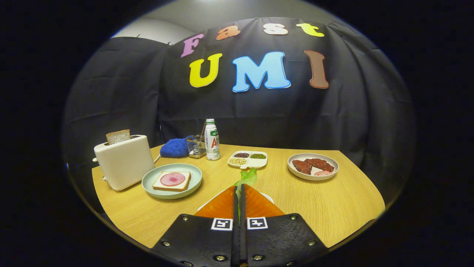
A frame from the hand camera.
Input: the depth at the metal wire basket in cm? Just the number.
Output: 56.6
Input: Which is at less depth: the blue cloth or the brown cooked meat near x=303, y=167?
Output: brown cooked meat
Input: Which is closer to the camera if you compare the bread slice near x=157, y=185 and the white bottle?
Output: bread slice
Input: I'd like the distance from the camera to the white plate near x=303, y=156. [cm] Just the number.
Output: 48.5
